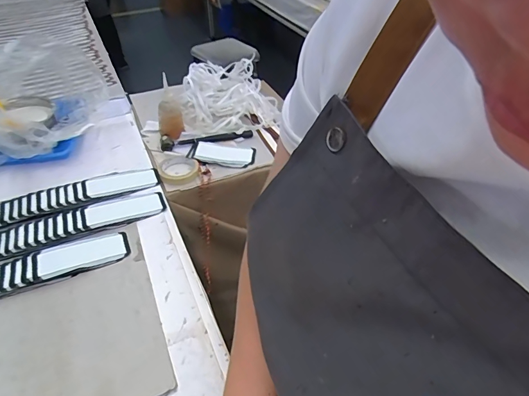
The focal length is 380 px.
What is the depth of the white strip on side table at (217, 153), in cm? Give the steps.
Endpoints: (189, 151), (254, 159)
Actual span ≈ 16.8 cm
Span in pixels = √((254 - 189)² + (159 - 151)²) = 65 px
Distance from the camera = focal length × actual span / span in pixels = 380 × 16.8 / 65 = 98.2 cm
